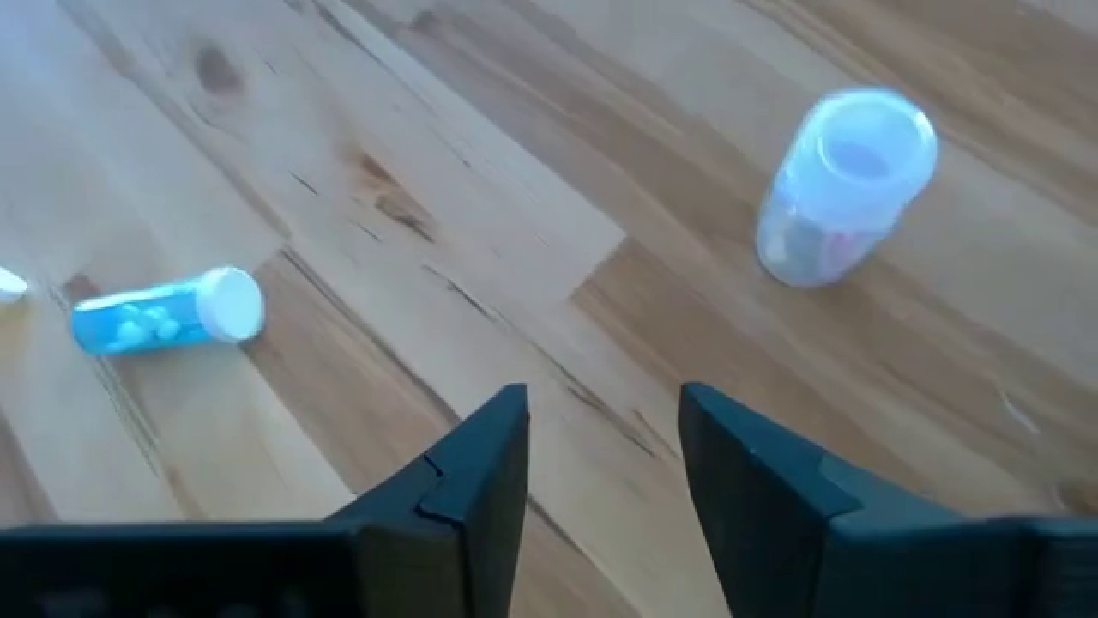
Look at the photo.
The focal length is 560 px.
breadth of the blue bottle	2.4cm
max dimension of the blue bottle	7.3cm
